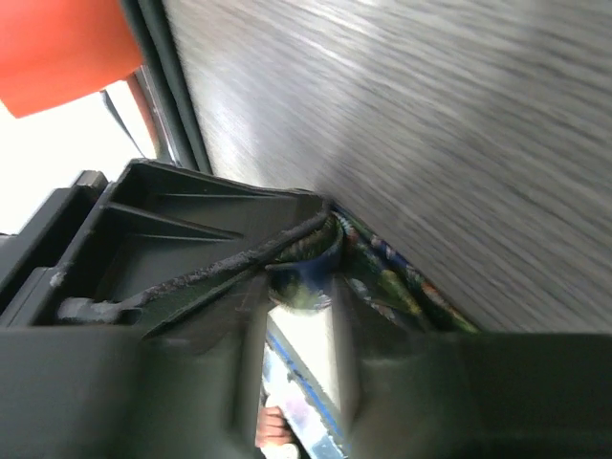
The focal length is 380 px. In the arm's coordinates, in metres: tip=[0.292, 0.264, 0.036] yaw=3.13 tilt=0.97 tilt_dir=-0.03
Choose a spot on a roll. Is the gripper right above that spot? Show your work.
Roll: pixel (304, 267)
Going straight down, the gripper lands at: (348, 247)
Gap right in the image ≈ 0.005 m (as if seen from straight overhead; perspective puts the point's pixel left of the landing spot)
Gap up in the image ≈ 0.011 m (as if seen from straight overhead; perspective puts the point's pixel below the landing spot)
Image right, in the arm's axes = (cos(yaw), sin(yaw)) = (cos(3.13), sin(3.13)) = (-1.000, 0.012)
Image up, in the arm's axes = (-sin(yaw), cos(yaw)) = (-0.012, -1.000)
Move = gap right · image right + gap up · image up = 0.005 · (-1.000, 0.012) + 0.011 · (-0.012, -1.000) = (-0.005, -0.011) m
Target = tip + move = (0.292, 0.264) + (-0.005, -0.011) = (0.287, 0.253) m
Length of the move = √((-0.005)² + (-0.011)²) = 0.012 m
Lined up (within 0.02 m)? 0.012 < 0.02, so yes
